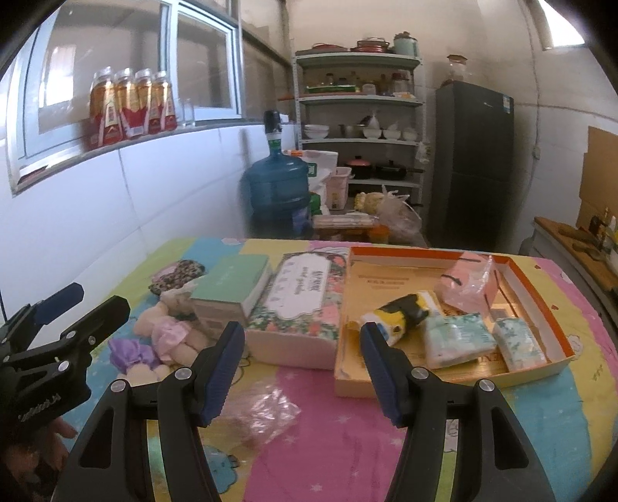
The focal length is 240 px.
Comparing how far the pink packet and the colourful cartoon tablecloth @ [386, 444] are from the camera, the farther is the pink packet.
Between the floral box and the dark fridge, the one more in the foreground is the floral box.
The span of the floral box from edge to edge is 8.0cm.
